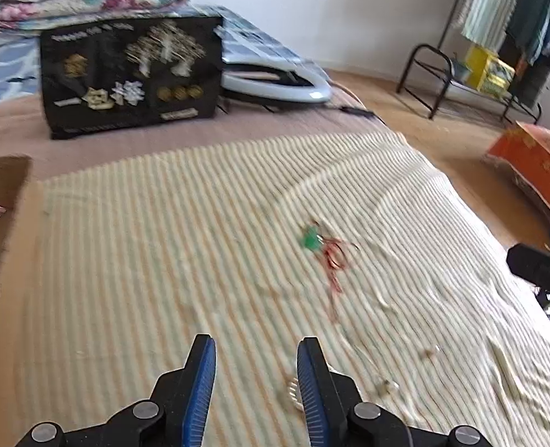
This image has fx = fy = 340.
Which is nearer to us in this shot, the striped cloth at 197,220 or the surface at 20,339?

Pretty sure it's the surface at 20,339.

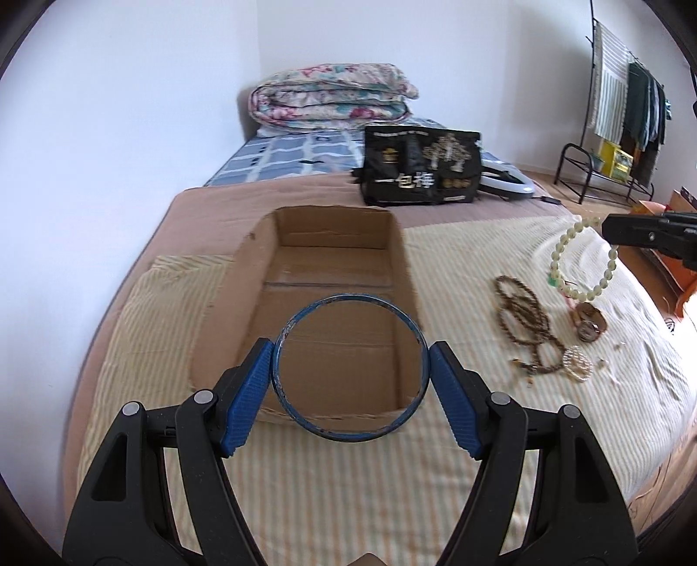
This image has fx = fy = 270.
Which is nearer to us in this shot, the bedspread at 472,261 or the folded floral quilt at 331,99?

Pretty sure it's the bedspread.

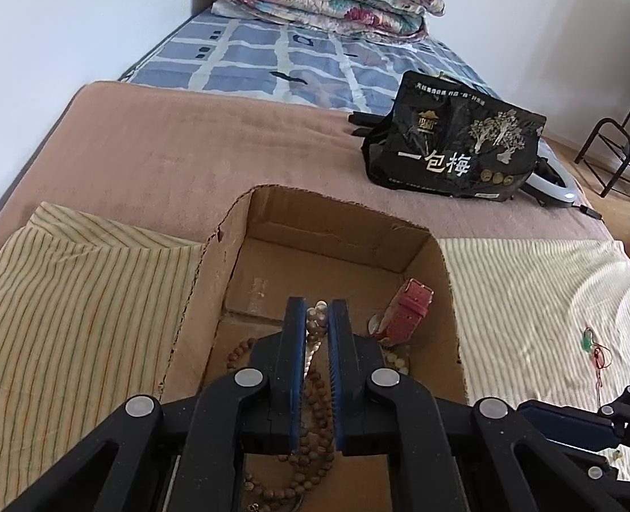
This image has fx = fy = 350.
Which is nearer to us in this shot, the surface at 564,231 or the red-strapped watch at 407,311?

Pretty sure it's the red-strapped watch at 407,311.

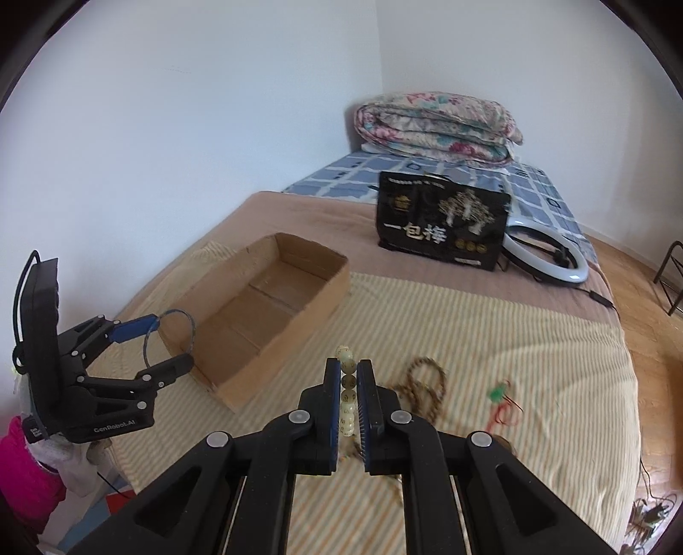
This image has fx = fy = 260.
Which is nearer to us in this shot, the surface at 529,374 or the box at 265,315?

Pretty sure it's the surface at 529,374.

